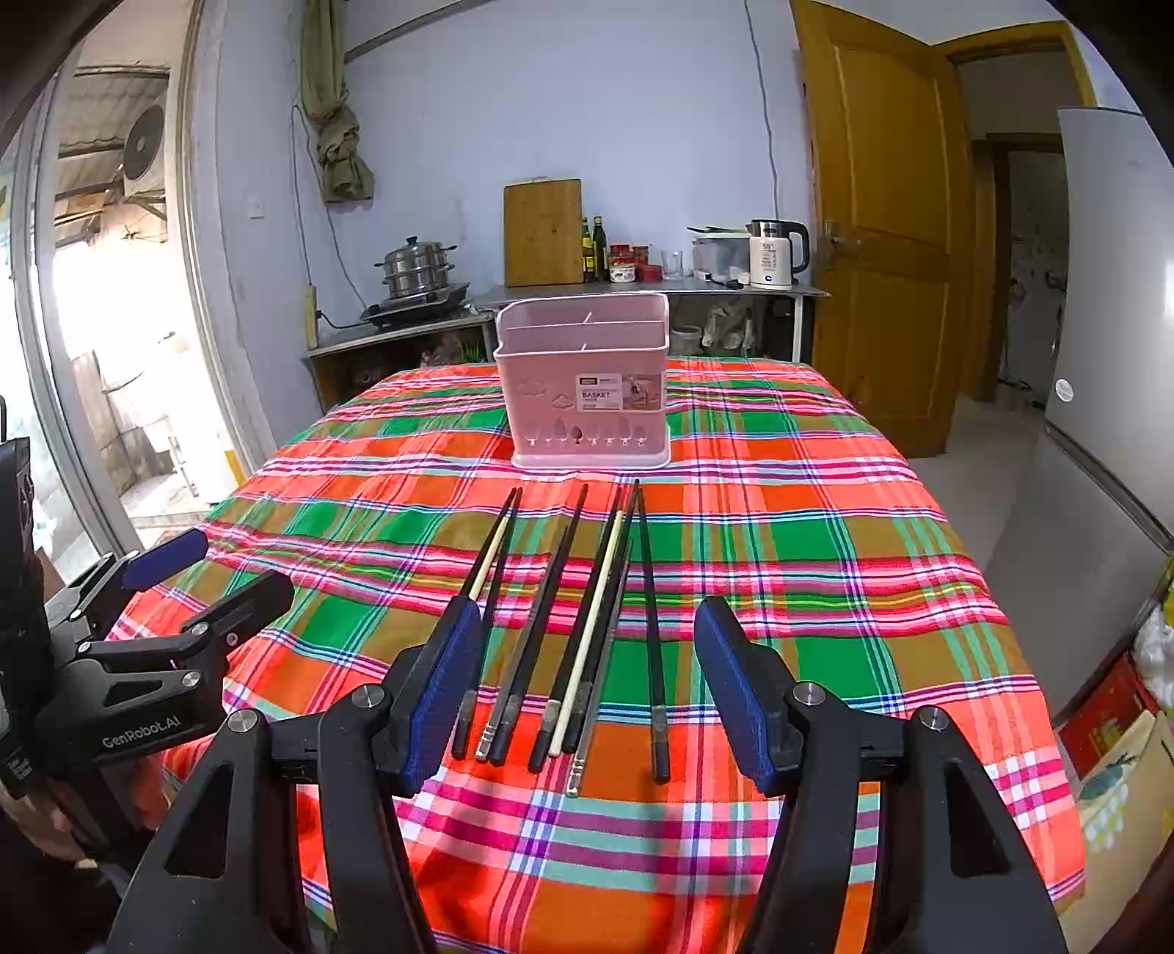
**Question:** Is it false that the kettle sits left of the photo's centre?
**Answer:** yes

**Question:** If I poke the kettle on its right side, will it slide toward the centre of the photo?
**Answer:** yes

